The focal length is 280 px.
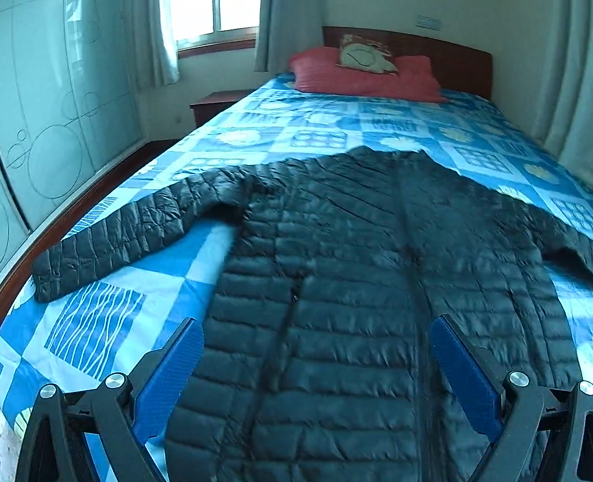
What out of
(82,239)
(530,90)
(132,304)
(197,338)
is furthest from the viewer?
(530,90)

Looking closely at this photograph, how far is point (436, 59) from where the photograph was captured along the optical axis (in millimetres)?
1381

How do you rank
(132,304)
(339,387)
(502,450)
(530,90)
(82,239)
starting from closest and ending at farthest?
(502,450), (339,387), (132,304), (82,239), (530,90)

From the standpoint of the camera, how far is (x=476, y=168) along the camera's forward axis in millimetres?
635

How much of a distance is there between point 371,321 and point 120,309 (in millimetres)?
335

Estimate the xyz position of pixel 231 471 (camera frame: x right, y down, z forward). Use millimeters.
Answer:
(-59, 193, 175)

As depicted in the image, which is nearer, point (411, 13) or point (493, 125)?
point (493, 125)

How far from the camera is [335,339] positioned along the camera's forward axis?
0.932ft

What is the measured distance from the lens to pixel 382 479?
0.16 m

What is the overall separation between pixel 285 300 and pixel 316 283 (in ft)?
0.14

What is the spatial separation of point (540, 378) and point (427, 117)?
106.2cm

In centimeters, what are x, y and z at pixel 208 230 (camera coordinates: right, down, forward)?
(-14.5, -1.7, 45.1)

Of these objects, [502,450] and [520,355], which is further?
[520,355]

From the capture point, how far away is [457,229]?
1.398ft

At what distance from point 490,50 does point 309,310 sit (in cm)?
211.5

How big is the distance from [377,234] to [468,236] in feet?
0.54

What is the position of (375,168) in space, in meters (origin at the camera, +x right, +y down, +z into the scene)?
(0.169, -0.158, 0.581)

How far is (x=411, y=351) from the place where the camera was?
26.9 centimetres

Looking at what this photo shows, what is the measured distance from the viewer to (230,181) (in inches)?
18.62

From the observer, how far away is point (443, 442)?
7.26 inches

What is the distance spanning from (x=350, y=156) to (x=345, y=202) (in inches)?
7.26

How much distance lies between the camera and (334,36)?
4.774 feet
